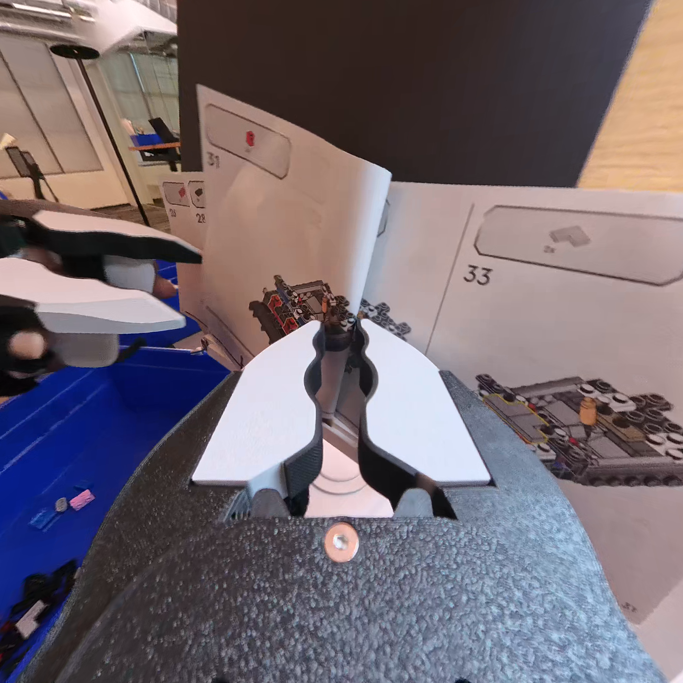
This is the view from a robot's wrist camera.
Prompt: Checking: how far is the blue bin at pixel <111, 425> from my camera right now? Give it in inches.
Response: 15.1 in

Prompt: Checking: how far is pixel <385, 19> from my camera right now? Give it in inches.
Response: 4.7 in

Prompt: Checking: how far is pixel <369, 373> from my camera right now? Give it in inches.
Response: 3.9 in

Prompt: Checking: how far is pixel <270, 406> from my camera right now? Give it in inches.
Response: 3.2 in

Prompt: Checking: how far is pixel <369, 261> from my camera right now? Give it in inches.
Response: 5.2 in

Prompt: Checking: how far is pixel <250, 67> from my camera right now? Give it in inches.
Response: 6.7 in

